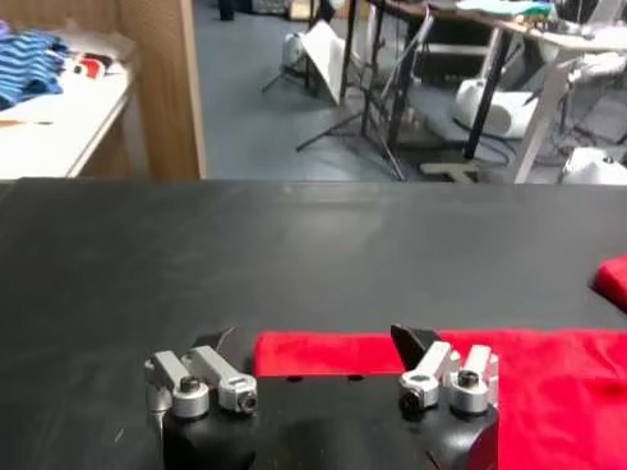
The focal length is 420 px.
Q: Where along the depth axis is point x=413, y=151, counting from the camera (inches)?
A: 96.8
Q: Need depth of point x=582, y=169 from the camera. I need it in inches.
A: 75.8
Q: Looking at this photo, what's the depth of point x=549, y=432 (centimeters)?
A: 25.3
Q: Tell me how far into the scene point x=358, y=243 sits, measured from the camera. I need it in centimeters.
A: 41.0
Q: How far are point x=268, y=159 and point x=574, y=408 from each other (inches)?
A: 84.0
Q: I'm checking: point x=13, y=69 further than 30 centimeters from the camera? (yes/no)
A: yes
